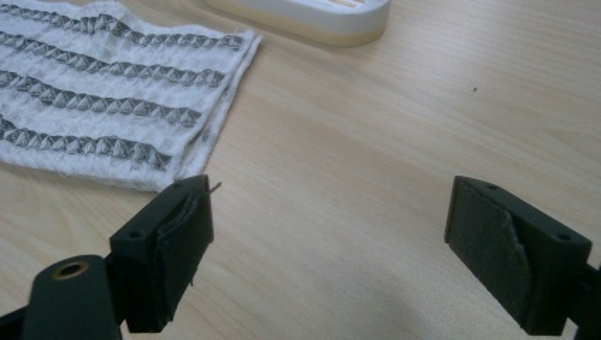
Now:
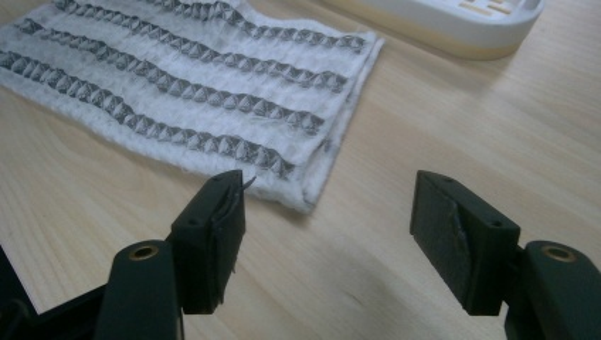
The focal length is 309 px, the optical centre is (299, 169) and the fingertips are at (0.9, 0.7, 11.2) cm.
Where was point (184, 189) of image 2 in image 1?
[68, 192]
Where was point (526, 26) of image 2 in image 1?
[380, 13]
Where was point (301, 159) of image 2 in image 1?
[177, 150]
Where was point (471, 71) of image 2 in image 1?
[341, 57]
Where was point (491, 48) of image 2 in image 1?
[354, 35]
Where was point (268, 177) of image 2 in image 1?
[142, 170]
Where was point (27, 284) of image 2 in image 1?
out of view
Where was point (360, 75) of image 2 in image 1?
[238, 70]
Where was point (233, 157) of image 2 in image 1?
[109, 156]
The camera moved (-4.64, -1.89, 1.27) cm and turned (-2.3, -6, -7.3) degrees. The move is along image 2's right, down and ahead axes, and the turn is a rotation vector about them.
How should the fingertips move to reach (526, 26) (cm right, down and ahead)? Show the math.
Match in image 1: (380, 13)
Lens distortion: small
Corrected for the turn = (380, 13) rotated by (2.3, 6, 7.3) degrees = (439, 5)
Shift in x = 439 - 526 = -87 px
Pixels from centre = 439 - 299 = 140 px
Depth = (focal length * move right - pixels from centre * move ahead) / shift = (309 * (-4.64) - 140 * 1.27) / (-87) = (-1433.76 - 177.8) / (-87) = -1611.56 / (-87) = 18.5 cm
Right of the camera: about 13.7 cm
Down from the camera: about -8.7 cm
Offset = (right, down, depth) - fingertips = (13.7, -8.7, 18.5) - (0.9, 0.7, 11.2) = (12.8, -9.4, 7.3) cm
Would closing now pinch that exact spot? no
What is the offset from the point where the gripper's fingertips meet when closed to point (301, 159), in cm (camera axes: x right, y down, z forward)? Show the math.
Match in image 1: (177, 150)
Lens distortion: small
Corrected for the turn = (177, 150) rotated by (2.3, 6, 7.3) degrees = (217, 126)
Shift in x = 217 - 301 = -84 px
Pixels from centre = 217 - 299 = -82 px
Depth = (focal length * move right - pixels from centre * move ahead) / shift = (309 * (-4.64) - (-82) * 1.27) / (-84) = (-1433.76 - (-104.14)) / (-84) = -1329.62 / (-84) = 15.8 cm
Right of the camera = (x - centre x) * depth / focal length = (301 - 299) * 15.8 / 309 = 0.1 cm
Down from the camera = (y - centre y) * depth / focal length = (159 - 169) * 15.8 / 309 = -0.5 cm
Offset = (right, down, depth) - fingertips = (0.1, -0.5, 15.8) - (0.9, 0.7, 11.2) = (-0.8, -1.2, 4.6) cm
Would closing now pinch that exact spot? no
